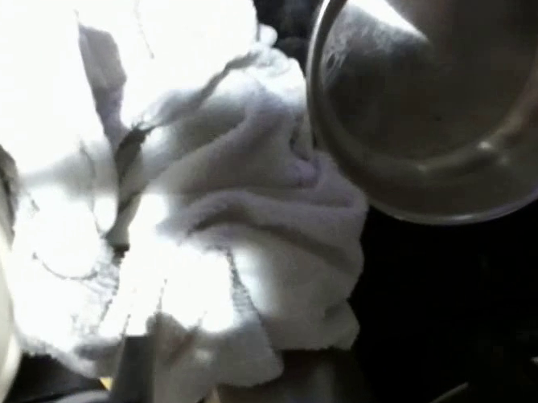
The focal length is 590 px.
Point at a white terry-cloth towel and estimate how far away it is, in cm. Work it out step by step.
Pixel: (185, 245)
Endpoints: (15, 216), (319, 152)
Apparent size = √((319 - 15)² + (216 - 152)²) = 311 px
True size ≈ 10.2 cm
Depth = focal length × true size / apparent size = 590 × 10.2 / 311 = 19.4 cm
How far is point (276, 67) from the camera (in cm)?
19.5
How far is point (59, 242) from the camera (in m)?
0.175
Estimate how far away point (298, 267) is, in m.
0.184
